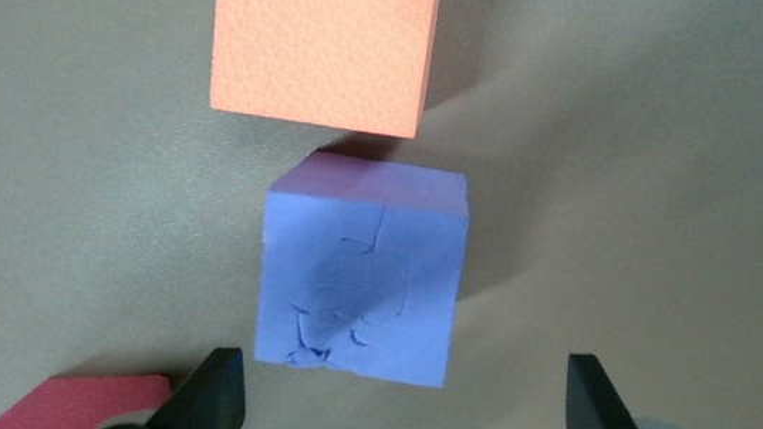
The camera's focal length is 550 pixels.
Q1. Pick right or left: which side of the gripper is the purple block located at x=365, y=237 on in the image?
A: right
B: left
A1. B

Q2. Considering only down and up in the image, which one backs the gripper off from the purple block located at x=365, y=237?
A: down
B: up
A2. A

